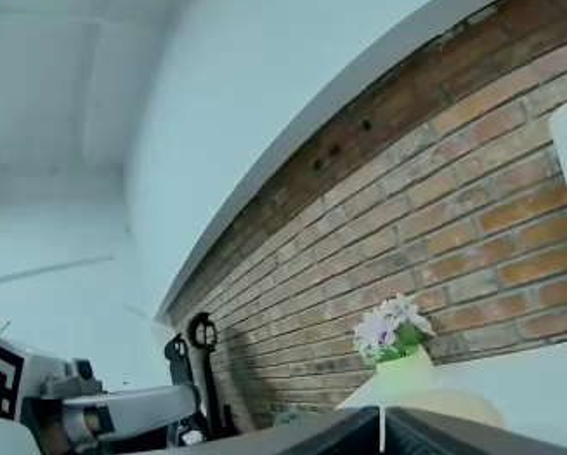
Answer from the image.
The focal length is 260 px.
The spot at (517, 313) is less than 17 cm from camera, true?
No.

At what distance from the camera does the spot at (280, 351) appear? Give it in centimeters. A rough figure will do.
104 cm or so.

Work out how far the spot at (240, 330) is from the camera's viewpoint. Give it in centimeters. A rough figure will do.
I'd estimate 132 cm.

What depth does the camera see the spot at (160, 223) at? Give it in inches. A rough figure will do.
Roughly 69 in from the viewpoint.

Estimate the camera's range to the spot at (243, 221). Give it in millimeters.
1168 mm.

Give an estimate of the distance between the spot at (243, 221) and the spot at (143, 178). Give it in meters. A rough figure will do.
It's about 1.42 m.

